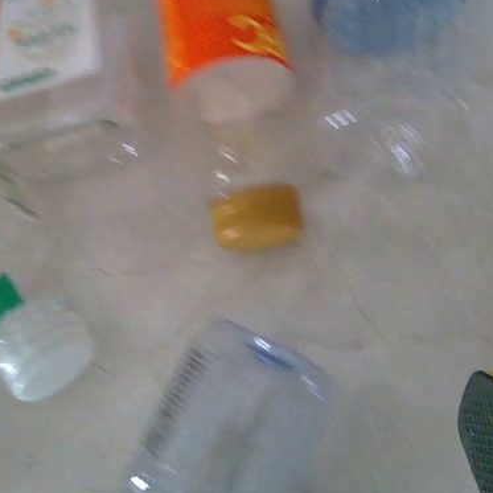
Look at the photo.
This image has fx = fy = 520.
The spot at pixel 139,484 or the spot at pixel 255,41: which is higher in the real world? The spot at pixel 255,41.
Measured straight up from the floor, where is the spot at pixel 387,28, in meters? 0.033 meters.
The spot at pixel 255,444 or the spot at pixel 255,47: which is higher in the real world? The spot at pixel 255,47.
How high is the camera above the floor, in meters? 0.236 meters.
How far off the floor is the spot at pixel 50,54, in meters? 0.052 meters.
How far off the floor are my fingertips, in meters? 0.141 meters.
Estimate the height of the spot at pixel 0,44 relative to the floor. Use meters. 0.052 meters.
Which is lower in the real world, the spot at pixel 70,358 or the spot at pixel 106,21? The spot at pixel 70,358.
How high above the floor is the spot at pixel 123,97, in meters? 0.045 meters.
